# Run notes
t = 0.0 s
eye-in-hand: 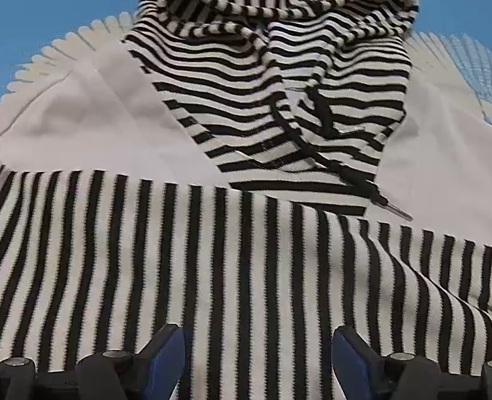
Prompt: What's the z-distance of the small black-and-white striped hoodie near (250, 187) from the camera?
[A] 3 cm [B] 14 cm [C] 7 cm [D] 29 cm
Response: D

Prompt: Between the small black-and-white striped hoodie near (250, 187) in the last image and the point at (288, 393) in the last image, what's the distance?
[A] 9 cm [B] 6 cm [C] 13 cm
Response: C

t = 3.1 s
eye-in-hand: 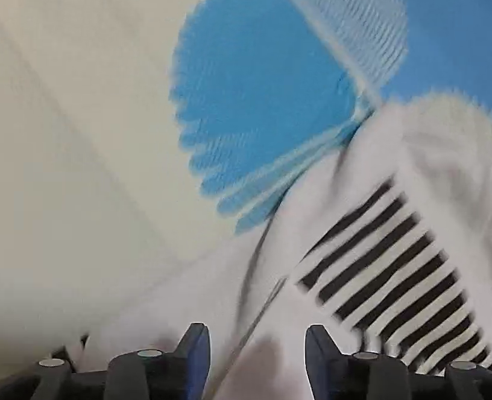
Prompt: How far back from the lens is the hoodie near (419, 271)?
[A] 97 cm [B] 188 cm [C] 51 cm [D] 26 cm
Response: D

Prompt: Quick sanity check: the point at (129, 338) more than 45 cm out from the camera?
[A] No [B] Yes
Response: A

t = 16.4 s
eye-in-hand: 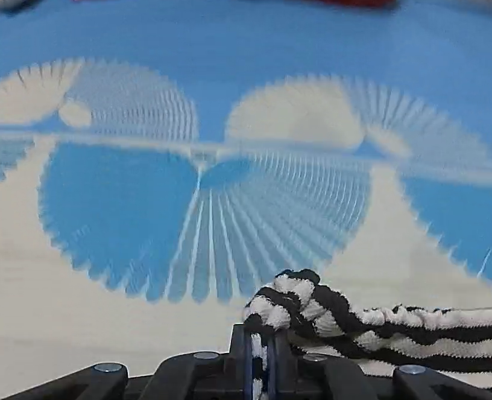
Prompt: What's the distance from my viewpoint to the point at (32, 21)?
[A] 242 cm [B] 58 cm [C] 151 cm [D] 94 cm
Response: B

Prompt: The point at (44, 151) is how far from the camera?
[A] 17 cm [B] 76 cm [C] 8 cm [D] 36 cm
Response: D

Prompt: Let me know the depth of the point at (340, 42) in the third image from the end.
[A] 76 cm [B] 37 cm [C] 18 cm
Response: B

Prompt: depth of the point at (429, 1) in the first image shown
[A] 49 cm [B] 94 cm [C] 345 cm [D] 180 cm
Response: A

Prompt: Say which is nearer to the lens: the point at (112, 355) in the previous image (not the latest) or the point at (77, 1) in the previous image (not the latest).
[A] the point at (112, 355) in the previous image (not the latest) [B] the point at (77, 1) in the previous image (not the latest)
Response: A

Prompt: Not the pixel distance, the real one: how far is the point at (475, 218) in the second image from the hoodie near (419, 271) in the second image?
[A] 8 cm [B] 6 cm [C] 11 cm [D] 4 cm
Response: A

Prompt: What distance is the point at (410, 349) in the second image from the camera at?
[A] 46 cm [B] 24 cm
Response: B

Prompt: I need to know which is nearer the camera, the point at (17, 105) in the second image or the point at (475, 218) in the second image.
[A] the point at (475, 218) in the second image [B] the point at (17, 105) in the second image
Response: B

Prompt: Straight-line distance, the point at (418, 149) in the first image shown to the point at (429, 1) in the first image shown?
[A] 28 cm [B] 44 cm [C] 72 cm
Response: A

